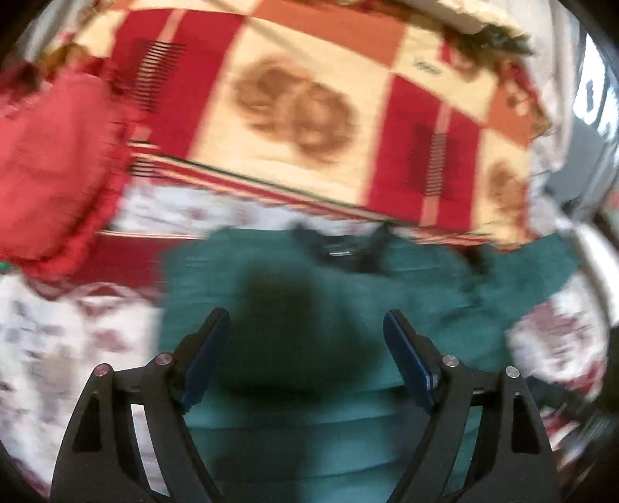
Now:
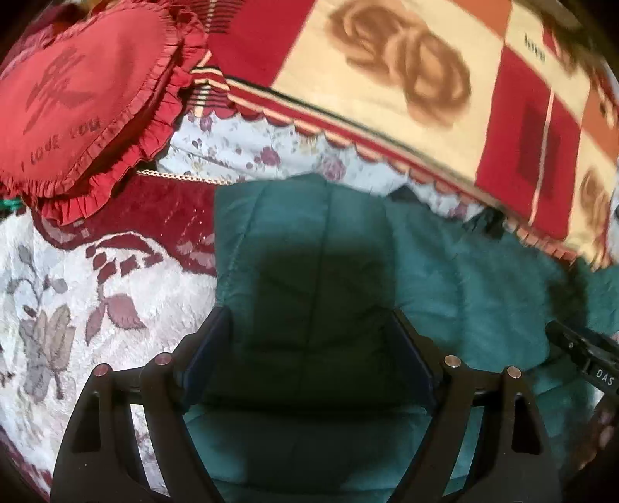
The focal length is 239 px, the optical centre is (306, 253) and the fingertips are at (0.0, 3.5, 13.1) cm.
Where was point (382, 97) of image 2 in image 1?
[277, 153]
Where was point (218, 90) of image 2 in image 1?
[151, 162]
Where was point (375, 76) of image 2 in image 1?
[271, 135]
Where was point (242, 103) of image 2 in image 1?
[170, 174]
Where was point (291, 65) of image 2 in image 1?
[205, 138]
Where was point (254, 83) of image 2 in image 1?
[179, 157]
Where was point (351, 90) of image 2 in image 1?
[252, 152]
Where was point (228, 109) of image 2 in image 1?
[161, 178]
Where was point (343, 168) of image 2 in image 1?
[251, 215]
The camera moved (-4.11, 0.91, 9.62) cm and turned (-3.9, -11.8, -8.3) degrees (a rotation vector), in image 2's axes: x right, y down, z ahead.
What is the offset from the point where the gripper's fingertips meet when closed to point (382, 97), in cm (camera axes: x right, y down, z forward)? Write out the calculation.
Same point in image 1: (277, 153)
Lens distortion: too large to triangulate
Depth ≈ 22.0 cm
Right of the camera ≈ 8.7 cm
Down from the camera ≈ -17.8 cm
From the fingertips = (right, down, depth) - fingertips = (8.7, -17.8, 22.0) - (0.0, 3.5, 13.1) = (8.7, -21.3, 8.9) cm
Would the fingertips close on that exact spot? no
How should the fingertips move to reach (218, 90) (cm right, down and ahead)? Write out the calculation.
Same point in image 1: (151, 162)
Lens distortion: too large to triangulate
Depth ≈ 22.4 cm
Right of the camera ≈ -10.6 cm
Down from the camera ≈ -19.6 cm
From the fingertips = (right, down, depth) - fingertips = (-10.6, -19.6, 22.4) - (0.0, 3.5, 13.1) = (-10.6, -23.1, 9.3) cm
Would the fingertips close on that exact spot? no
